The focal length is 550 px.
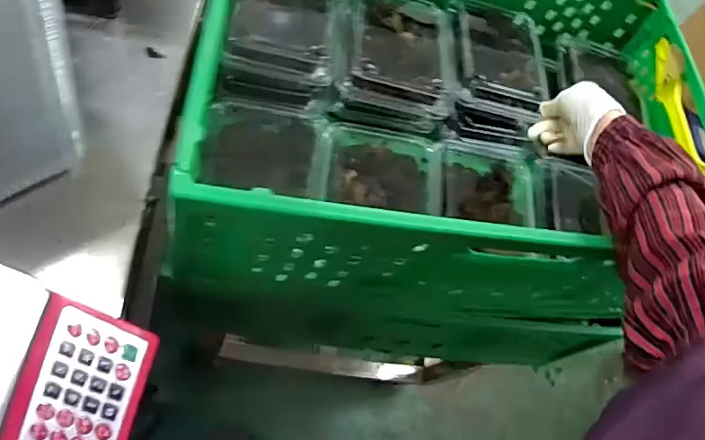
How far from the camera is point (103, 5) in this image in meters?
0.564

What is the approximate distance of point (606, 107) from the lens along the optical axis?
1.557ft

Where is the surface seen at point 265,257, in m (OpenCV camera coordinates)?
(-0.070, 0.031, 0.446)

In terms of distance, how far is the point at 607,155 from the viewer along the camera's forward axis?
45.5 cm

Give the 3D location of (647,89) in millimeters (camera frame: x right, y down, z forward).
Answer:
(440, -174, 712)

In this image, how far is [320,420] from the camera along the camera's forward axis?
1261 mm

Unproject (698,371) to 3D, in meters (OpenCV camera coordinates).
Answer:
(0.211, 0.097, 0.278)

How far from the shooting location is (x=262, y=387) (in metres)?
1.266

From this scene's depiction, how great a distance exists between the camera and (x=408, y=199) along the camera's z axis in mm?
605

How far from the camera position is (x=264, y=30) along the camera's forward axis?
1.857ft

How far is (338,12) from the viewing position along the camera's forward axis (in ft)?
1.950

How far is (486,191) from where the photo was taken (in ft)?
2.132
